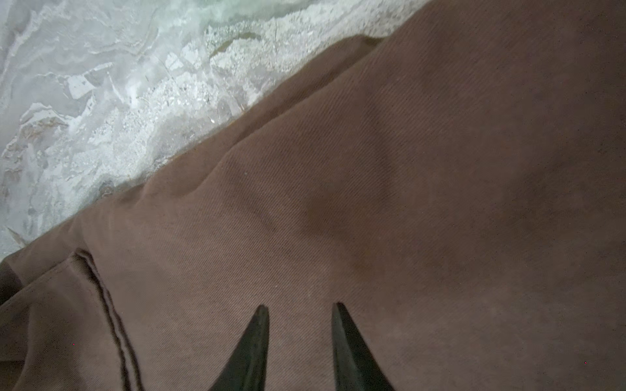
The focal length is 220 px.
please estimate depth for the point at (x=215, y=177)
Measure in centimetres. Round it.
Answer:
about 12 centimetres
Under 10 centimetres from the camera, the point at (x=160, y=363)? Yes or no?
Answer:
no
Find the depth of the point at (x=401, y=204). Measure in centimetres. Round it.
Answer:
about 10 centimetres
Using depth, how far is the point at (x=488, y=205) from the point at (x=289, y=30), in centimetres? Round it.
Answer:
about 14 centimetres
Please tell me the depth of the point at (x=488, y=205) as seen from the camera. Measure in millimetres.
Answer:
about 96 millimetres
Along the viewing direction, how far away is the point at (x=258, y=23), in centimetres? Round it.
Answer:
about 14 centimetres
